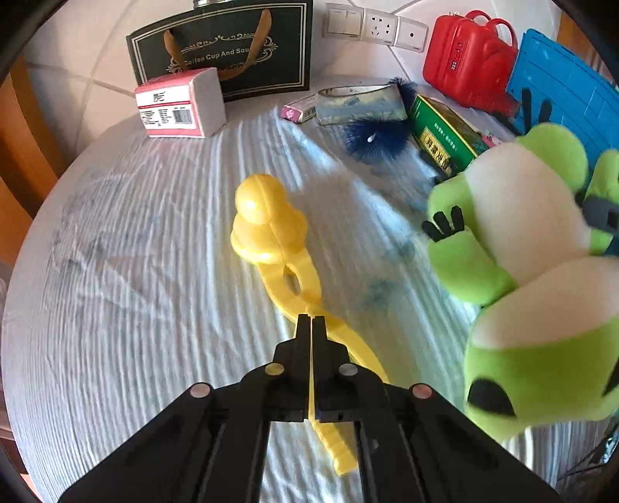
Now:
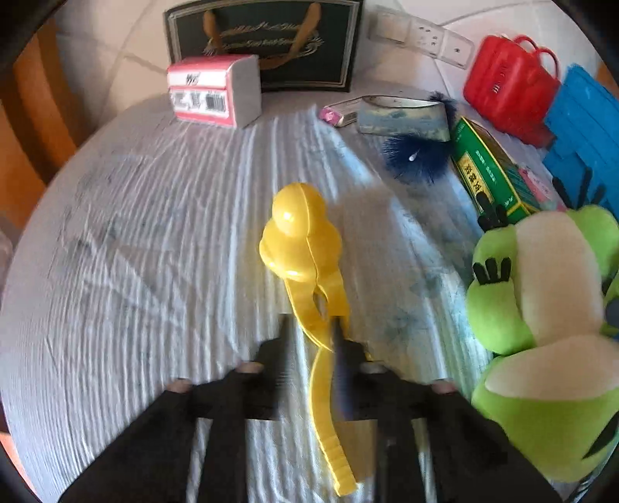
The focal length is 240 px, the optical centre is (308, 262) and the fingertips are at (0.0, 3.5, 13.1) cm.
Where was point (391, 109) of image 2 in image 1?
[345, 97]
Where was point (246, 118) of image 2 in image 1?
[212, 127]
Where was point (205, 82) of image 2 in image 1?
[170, 98]
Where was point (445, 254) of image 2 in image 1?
[415, 222]
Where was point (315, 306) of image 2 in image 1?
[287, 284]
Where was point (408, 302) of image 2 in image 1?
[382, 270]
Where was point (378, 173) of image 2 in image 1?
[340, 158]
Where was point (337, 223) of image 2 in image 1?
[303, 209]
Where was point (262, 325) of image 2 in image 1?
[243, 309]
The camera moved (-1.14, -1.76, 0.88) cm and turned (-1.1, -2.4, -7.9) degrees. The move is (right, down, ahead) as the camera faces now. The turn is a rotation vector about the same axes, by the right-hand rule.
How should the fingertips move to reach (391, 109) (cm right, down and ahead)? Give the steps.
Match in image 1: (345, 97)
Lens distortion: too large to triangulate
Depth by eye ≈ 19.4 cm
Right of the camera ≈ 8.3 cm
Down from the camera ≈ -15.3 cm
From the fingertips = (right, down, depth) − fingertips = (8.3, -15.3, 19.4) − (0.0, 3.5, 13.1) = (8.3, -18.8, 6.3) cm
Would closing now pinch that exact spot? no
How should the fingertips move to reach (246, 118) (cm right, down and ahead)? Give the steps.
Match in image 1: (212, 127)
Lens distortion: too large to triangulate
Depth by eye ≈ 23.3 cm
Right of the camera ≈ -7.2 cm
Down from the camera ≈ -16.6 cm
From the fingertips = (right, down, depth) − fingertips = (-7.2, -16.6, 23.3) − (0.0, 3.5, 13.1) = (-7.2, -20.1, 10.2) cm
Would closing now pinch that exact spot? no
